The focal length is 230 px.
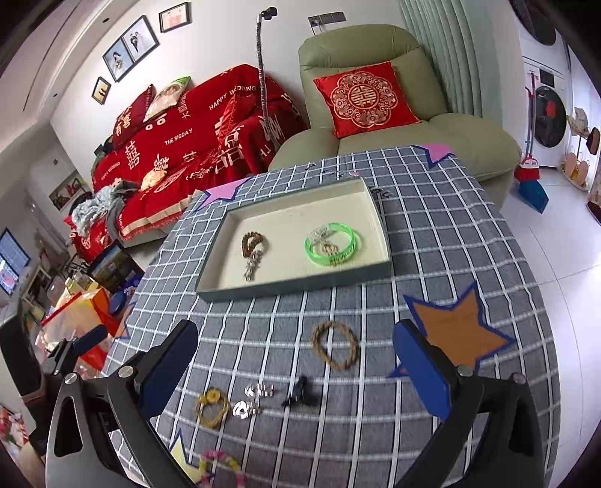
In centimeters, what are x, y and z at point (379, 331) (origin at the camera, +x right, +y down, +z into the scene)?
(9.4, 8.2, 23.3)

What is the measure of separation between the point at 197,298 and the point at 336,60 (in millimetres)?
1262

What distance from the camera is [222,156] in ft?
3.09

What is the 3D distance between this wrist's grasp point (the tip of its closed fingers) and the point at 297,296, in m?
0.17

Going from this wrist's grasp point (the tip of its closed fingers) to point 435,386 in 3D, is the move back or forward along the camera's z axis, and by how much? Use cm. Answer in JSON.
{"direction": "back", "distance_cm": 6.8}

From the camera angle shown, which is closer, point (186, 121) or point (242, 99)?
point (242, 99)

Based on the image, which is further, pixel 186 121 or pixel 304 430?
pixel 186 121

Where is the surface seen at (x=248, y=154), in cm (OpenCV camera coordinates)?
(-19.4, -44.0, 90.9)

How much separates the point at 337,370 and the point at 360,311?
0.07 m

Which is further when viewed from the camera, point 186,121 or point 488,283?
point 186,121

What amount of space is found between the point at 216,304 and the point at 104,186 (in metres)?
2.71

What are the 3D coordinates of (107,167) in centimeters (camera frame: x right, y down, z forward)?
(-201.5, -96.3, 174.6)

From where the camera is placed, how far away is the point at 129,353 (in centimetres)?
32.8

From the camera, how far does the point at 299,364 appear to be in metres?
0.24

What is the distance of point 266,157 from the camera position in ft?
3.04

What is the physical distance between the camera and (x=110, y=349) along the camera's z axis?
345 millimetres

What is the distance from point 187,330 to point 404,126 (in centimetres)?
103.6

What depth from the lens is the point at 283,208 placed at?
0.44 m

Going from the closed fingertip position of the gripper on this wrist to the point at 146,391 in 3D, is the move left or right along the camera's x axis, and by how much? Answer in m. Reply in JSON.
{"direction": "left", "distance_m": 0.052}

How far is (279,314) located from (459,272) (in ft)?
0.79

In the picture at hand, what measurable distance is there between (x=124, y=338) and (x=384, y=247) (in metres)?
0.50

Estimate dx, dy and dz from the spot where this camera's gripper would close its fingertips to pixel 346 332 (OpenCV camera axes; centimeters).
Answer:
(5.7, 4.7, 11.3)

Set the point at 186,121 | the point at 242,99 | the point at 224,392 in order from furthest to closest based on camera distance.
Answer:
the point at 186,121, the point at 242,99, the point at 224,392

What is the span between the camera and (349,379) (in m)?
0.21

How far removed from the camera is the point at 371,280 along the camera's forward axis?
0.28 meters

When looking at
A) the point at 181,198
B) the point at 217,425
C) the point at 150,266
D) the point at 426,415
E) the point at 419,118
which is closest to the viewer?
the point at 426,415

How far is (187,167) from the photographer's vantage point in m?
1.25
